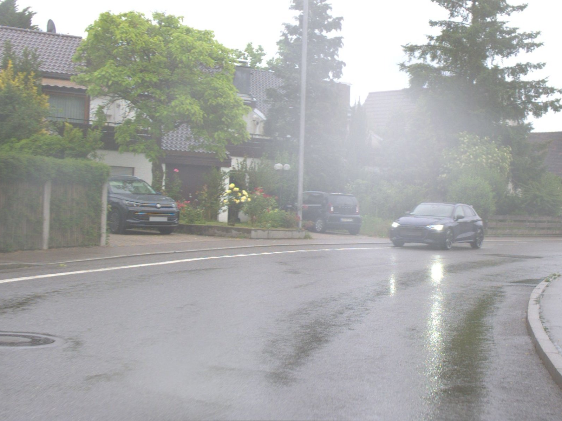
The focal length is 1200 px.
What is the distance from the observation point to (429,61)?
5809cm

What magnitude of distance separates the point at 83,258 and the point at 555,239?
3086 cm

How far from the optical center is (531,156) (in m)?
55.9

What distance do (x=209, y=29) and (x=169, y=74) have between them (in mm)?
2747

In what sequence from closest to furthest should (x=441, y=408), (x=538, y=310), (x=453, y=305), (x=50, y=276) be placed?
(x=441, y=408) → (x=538, y=310) → (x=453, y=305) → (x=50, y=276)

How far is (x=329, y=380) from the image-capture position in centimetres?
972

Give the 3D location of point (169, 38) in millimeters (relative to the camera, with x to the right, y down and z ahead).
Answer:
(-3455, -5330, 37378)

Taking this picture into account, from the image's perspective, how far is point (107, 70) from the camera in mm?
38222

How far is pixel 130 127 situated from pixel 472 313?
26.6 metres

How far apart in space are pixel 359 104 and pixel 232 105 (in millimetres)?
23383

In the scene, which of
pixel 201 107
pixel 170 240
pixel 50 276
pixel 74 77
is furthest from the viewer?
pixel 74 77

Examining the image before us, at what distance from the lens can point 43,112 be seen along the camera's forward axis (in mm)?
29902

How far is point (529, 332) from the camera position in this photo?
46.0 feet

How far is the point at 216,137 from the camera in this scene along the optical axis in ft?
125

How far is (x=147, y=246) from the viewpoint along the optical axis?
26.9 m

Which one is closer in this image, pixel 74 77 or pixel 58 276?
pixel 58 276

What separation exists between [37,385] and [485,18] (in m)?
52.5

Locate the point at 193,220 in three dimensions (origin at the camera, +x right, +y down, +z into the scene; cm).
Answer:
(-261, 29, 3592)

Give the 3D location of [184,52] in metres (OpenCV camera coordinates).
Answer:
(-3.04, -4.98, 38.01)

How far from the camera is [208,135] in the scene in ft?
132

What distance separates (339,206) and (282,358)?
30489mm

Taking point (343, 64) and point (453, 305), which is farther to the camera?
point (343, 64)

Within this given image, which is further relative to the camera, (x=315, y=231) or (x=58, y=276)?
(x=315, y=231)
